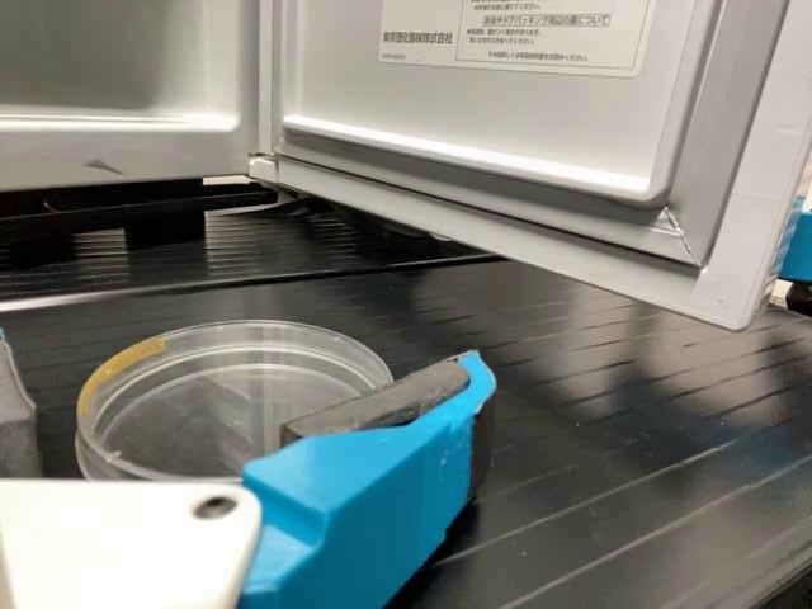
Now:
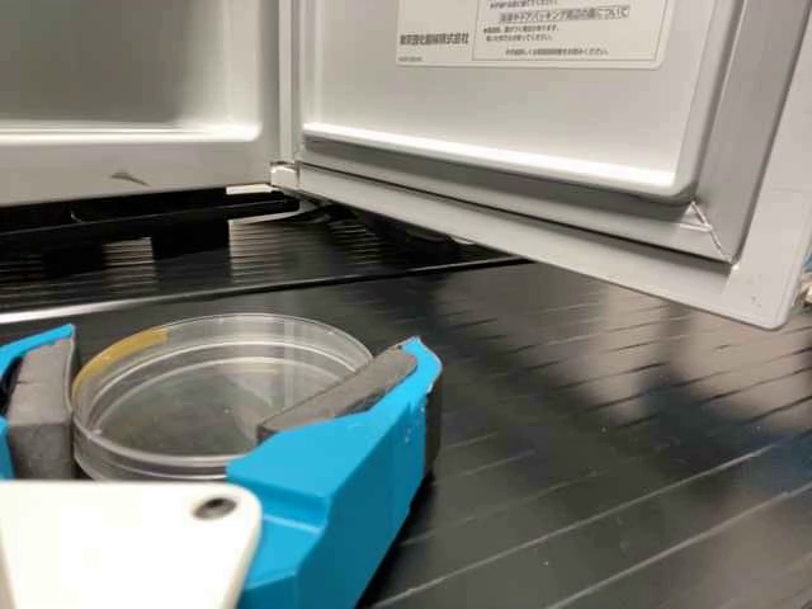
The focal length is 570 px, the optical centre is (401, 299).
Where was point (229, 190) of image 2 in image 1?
[205, 181]
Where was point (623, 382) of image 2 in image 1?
[594, 379]
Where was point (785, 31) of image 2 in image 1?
[758, 46]
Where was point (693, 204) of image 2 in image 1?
[666, 210]
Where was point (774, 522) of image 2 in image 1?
[737, 513]
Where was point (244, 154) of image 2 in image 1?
[221, 145]
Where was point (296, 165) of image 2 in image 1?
[275, 157]
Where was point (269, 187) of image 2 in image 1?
[247, 178]
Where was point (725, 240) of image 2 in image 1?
[695, 244]
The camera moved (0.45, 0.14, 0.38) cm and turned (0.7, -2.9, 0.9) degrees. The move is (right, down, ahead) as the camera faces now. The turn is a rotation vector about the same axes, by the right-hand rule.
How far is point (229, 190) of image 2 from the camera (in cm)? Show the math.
Same point in image 1: (205, 181)
Lens distortion: small
Without the rotation = (205, 181) rotated by (-0.7, 2.9, -0.9) degrees = (235, 193)
Shift in x = 235 - 229 = 6 px, too small to triangulate
Depth by eye ≈ 43.0 cm
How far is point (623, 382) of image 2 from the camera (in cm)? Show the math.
Same point in image 1: (594, 379)
Lens distortion: small
Without the rotation = (594, 379) rotated by (-0.7, 2.9, -0.9) degrees = (628, 384)
Shift in x = 628 - 623 = 5 px, too small to triangulate
Depth by eye ≈ 24.2 cm
